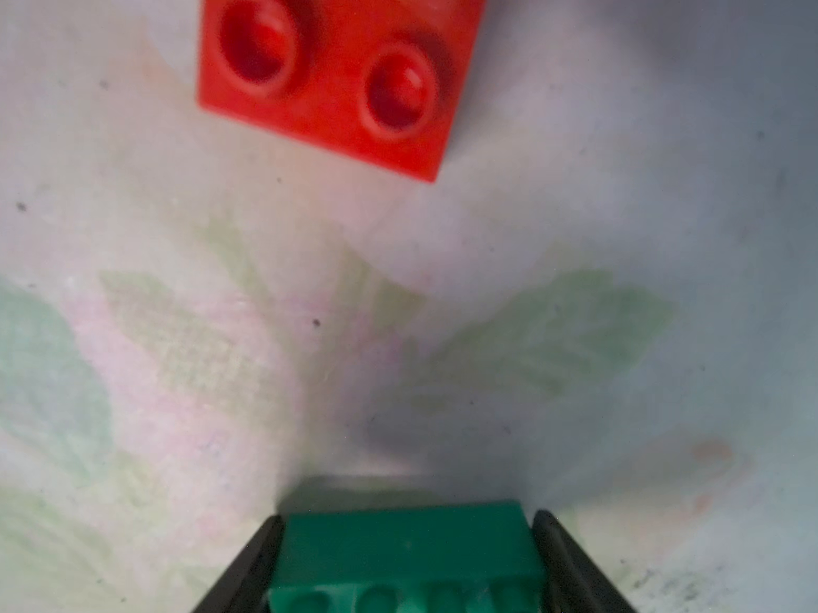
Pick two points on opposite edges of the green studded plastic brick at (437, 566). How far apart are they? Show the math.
Physical size ≈ 6.1 cm
Opposite edges: (276, 566), (542, 566)
Apparent size = 542 - 276 = 266 px
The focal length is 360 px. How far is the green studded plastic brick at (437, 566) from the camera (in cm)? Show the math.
Depth = focal length × physical size / apparent size = 360 × 6.1 / 266 = 8.3 cm
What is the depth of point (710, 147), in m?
0.068
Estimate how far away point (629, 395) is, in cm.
8.9
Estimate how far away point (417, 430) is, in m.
0.088
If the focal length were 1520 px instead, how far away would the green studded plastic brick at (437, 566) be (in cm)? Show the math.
Depth = focal length × physical size / apparent size = 1520 × 6.1 / 266 = 34.9 cm
